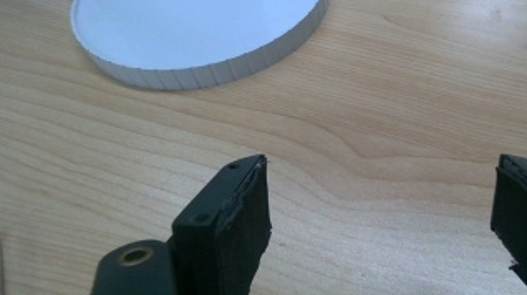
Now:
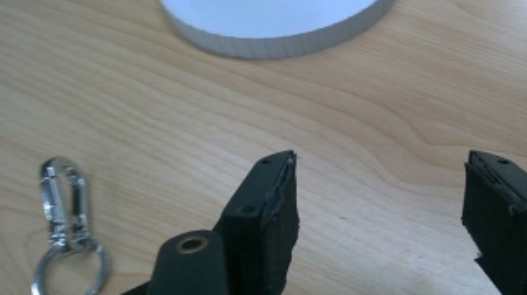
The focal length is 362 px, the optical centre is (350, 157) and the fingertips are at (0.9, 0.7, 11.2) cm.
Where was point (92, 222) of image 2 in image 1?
[5, 285]
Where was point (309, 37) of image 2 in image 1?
[237, 62]
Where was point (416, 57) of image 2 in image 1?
[347, 72]
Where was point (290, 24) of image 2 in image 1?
[216, 50]
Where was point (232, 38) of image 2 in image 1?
[156, 71]
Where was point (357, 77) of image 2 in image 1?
[289, 97]
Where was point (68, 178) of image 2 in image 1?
out of view
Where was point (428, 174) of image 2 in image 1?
[365, 189]
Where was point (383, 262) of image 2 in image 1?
[325, 285]
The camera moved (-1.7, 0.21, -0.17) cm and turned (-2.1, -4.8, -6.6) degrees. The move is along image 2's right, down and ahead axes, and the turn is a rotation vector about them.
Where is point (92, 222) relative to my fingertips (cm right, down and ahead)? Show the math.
In image 1: (5, 285)
Lens distortion: small
Corrected for the turn = (5, 285) rotated by (2.1, 4.8, 6.6) degrees = (51, 226)
Parallax in x = 51 − 92 = -41 px
Pixels from centre = 51 − 350 = -299 px
Depth = (focal length × move right − pixels from centre × move ahead) ÷ parallax = (362 × (-1.7) − (-299) × (-0.17)) ÷ (-41) = (-615.4 − 50.83) ÷ (-41) = -666.23 ÷ (-41) = 16.2 cm
Right of the camera ≈ -11.7 cm
Down from the camera ≈ 3.0 cm
From the fingertips = (right, down, depth) − fingertips = (-11.7, 3.0, 16.2) − (0.9, 0.7, 11.2) = (-12.6, 2.3, 5.0) cm
Between the fingers? no
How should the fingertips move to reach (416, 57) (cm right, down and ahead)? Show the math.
In image 1: (347, 72)
Lens distortion: small
Corrected for the turn = (347, 72) rotated by (2.1, 4.8, 6.6) degrees = (388, 60)
Parallax in x = 388 − 416 = -28 px
Pixels from centre = 388 − 350 = 38 px
Depth = (focal length × move right − pixels from centre × move ahead) ÷ parallax = (362 × (-1.7) − 38 × (-0.17)) ÷ (-28) = (-615.4 − (-6.46)) ÷ (-28) = -608.94 ÷ (-28) = 21.7 cm
Right of the camera = (x − centre x) × depth ÷ focal length = (416 − 350) × 21.7 ÷ 362 = 4.0 cm
Down from the camera = (y − centre y) × depth ÷ focal length = (57 − 157) × 21.7 ÷ 362 = -6.0 cm
From the fingertips = (right, down, depth) − fingertips = (4.0, -6.0, 21.7) − (0.9, 0.7, 11.2) = (3.1, -6.7, 10.5) cm
Between the fingers? no
